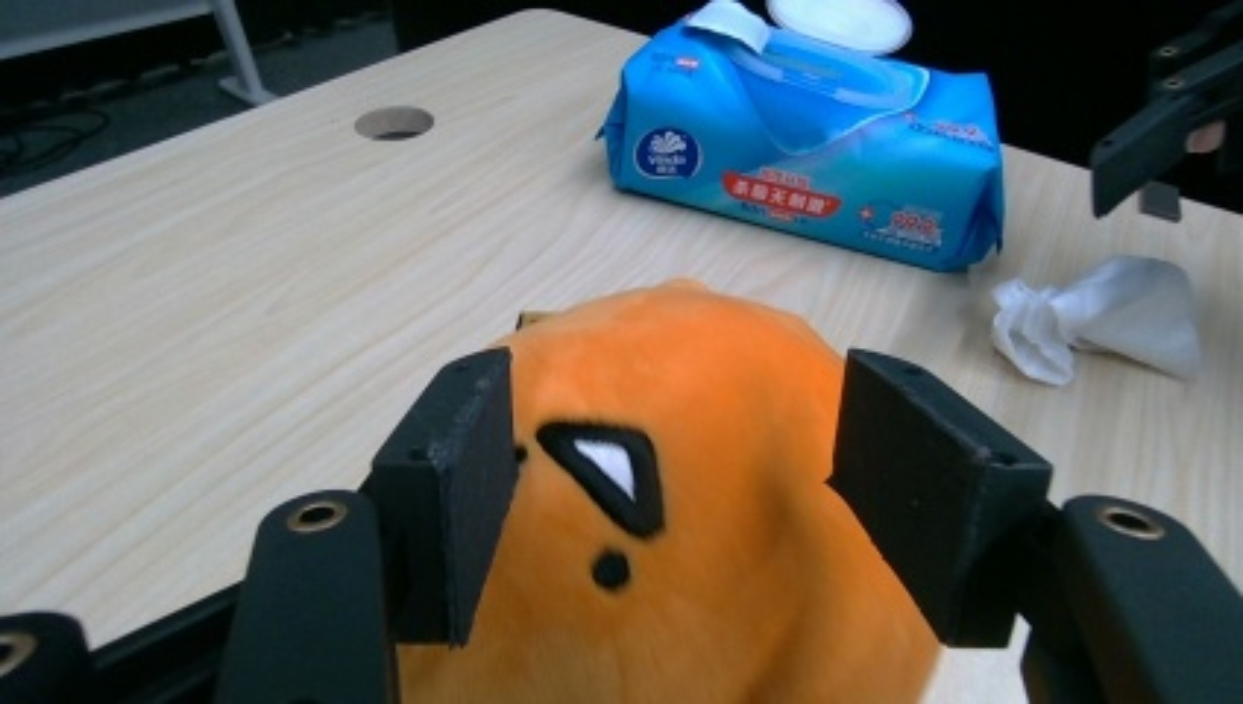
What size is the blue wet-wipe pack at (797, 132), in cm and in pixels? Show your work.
True size ≈ 18.9 cm
Opposite edges: (621, 88), (1002, 183)
Size in pixels = √((1002 - 621)² + (183 - 88)²) = 393 px
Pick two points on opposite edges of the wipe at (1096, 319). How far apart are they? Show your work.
True size ≈ 8.2 cm
Opposite edges: (994, 324), (1190, 315)
Size in pixels = √((1190 - 994)² + (324 - 315)²) = 196 px
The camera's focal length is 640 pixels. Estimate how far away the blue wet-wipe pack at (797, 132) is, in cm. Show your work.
Depth = focal length × true size / size in pixels = 640 × 18.9 / 393 = 30.8 cm
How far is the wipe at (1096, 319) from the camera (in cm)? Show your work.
Depth = focal length × true size / size in pixels = 640 × 8.2 / 196 = 26.8 cm
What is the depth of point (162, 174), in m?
0.351
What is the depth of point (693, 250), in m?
0.329
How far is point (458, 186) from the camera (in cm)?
36.0
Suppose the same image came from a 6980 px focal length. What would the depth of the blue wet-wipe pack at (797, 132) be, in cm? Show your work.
Depth = focal length × true size / size in pixels = 6980 × 18.9 / 393 = 335.7 cm
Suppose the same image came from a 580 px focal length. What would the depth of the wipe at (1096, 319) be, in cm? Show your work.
Depth = focal length × true size / size in pixels = 580 × 8.2 / 196 = 24.3 cm
